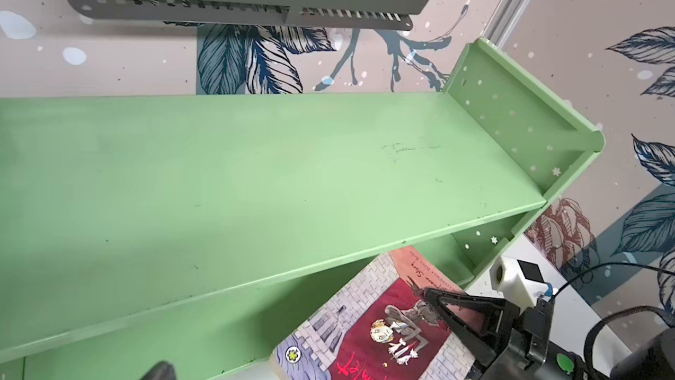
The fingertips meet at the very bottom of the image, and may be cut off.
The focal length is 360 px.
How far in front of the tool tip does the pink-and-red illustrated book located at (375, 369) sit along the tool axis, ignoring sideways offset?
1: 3.3 inches
2: 5.5 inches
3: 9.3 inches
4: 15.6 inches
Answer: 2: 5.5 inches
Relative to my fingertips, how far to the side is the pink-and-red illustrated book located at (375, 369)?
1: left by 1.5 inches
2: right by 1.5 inches
Answer: 2: right by 1.5 inches
